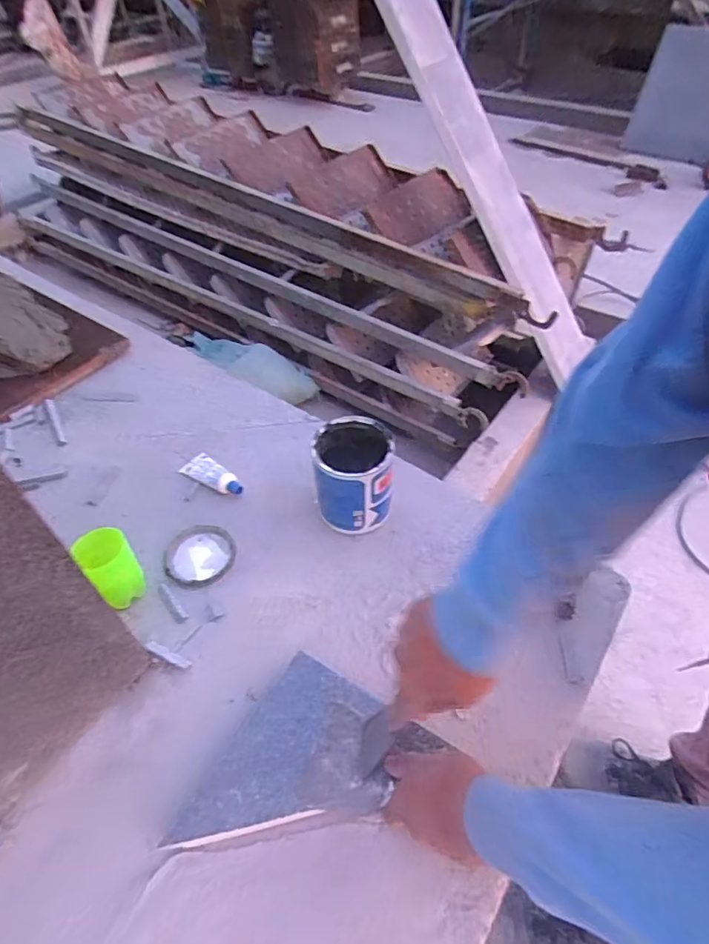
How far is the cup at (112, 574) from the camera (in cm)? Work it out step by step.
Edges: (88, 531), (137, 601)
True size ≈ 9.9 cm
Size in pixels = √((137 - 88)² + (601 - 531)²) = 85 px
Focal length ≈ 520 px
Depth = focal length · true size / size in pixels = 520 · 9.9 / 85 = 60.6 cm
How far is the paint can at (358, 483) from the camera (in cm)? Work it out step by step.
Edges: (353, 416), (353, 535)
True size ≈ 15.7 cm
Size in pixels = 535 - 416 = 119 px
Depth = focal length · true size / size in pixels = 520 · 15.7 / 119 = 68.6 cm
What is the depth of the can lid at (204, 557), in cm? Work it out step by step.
Edges: (163, 556), (235, 556)
True size ≈ 9.3 cm
Size in pixels = 235 - 163 = 72 px
Depth = focal length · true size / size in pixels = 520 · 9.3 / 72 = 67.2 cm
